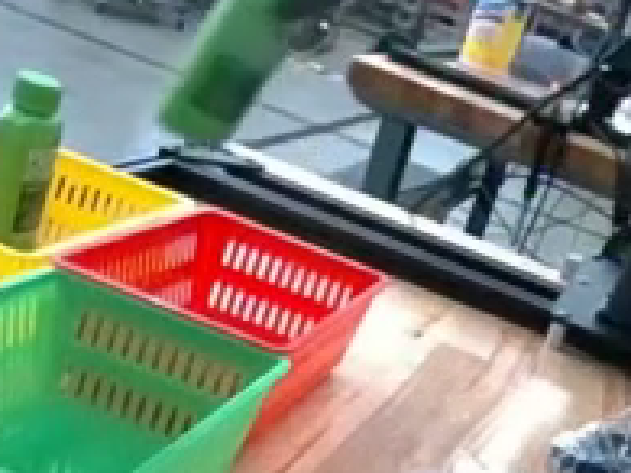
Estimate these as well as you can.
**Question:** Camera-to-spot at pixel (4, 354) range?
**Answer:** 0.467 meters from the camera.

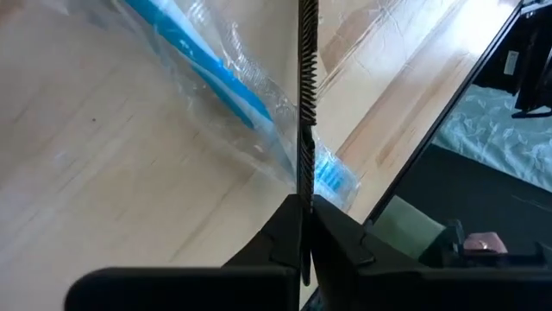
**Question:** Camera-to-spot at pixel (172, 68) range?
**Answer:** 0.081 meters from the camera.

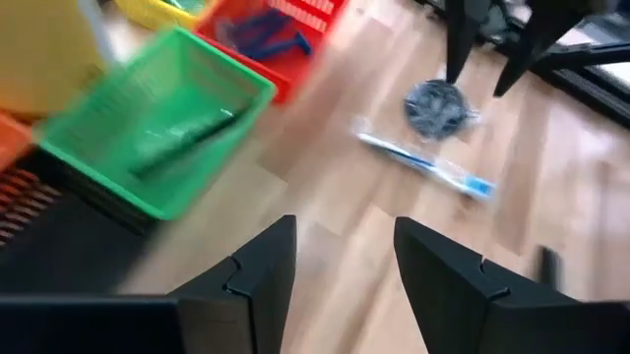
**Question:** Camera-to-spot at pixel (396, 80) range?
**Answer:** 0.412 meters from the camera.

